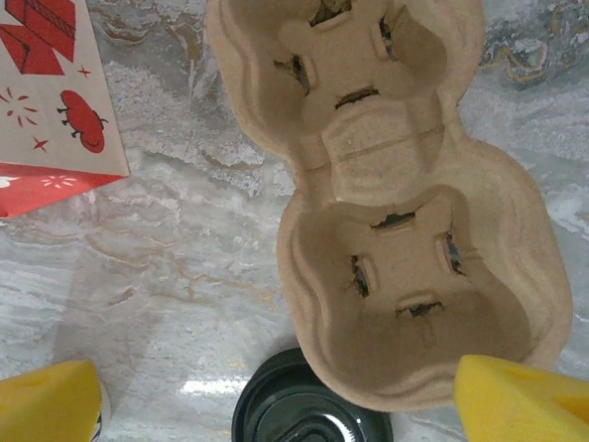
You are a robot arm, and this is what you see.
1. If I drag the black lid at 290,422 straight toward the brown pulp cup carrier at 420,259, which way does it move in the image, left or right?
right
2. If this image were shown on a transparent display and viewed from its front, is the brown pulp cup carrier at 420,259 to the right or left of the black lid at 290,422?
right
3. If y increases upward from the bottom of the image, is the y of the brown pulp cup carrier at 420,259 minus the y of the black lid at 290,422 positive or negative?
positive
